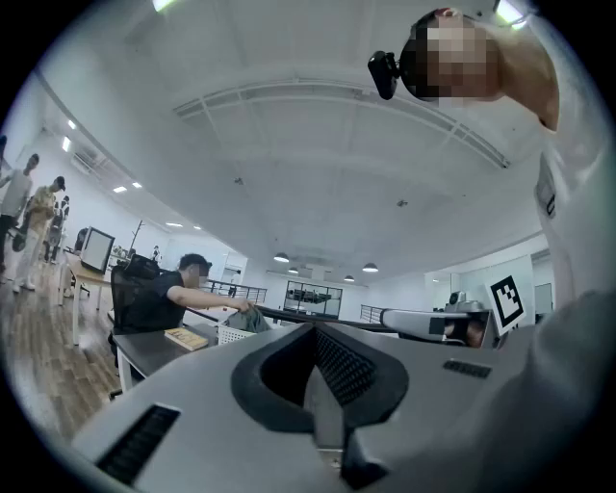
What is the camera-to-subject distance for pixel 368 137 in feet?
6.003

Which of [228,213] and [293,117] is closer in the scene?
[293,117]

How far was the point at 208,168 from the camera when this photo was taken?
2440 millimetres

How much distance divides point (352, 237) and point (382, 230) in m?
0.958

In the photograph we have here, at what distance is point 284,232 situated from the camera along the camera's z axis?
16.376 ft

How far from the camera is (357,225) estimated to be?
3.961 meters

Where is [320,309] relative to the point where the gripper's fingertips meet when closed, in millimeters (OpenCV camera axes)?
(572, 2905, 6527)

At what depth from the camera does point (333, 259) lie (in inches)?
247.13

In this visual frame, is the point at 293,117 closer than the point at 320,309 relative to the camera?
Yes

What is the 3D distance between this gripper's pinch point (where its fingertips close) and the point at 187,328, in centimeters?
120.8

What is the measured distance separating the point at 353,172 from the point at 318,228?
2.188m

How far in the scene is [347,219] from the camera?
3810mm

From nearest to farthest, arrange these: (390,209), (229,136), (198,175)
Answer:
1. (229,136)
2. (198,175)
3. (390,209)

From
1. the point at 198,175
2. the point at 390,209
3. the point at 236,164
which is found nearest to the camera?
the point at 198,175

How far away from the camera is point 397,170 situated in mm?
2224

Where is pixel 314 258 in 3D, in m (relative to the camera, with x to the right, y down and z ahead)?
(0.244, 0.486, 6.547)

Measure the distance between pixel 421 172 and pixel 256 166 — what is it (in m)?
3.201

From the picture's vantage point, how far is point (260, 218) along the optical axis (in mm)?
4474

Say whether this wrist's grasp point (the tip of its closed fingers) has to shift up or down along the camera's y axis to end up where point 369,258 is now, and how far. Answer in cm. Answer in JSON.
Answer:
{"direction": "down", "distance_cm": 37.4}

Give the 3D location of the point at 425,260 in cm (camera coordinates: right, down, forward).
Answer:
(306.7, 33.1, 321.1)

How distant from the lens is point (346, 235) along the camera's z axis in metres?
4.477

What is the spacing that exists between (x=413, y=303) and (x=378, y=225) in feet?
8.589

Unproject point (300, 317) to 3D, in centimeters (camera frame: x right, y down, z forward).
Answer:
(-6.6, 57.2, 112.9)

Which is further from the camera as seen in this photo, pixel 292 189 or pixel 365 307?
pixel 365 307

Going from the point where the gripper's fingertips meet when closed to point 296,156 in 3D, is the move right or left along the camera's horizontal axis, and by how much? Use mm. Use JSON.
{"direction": "left", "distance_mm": 227}

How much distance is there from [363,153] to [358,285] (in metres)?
6.053

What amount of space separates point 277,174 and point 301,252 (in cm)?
383.5
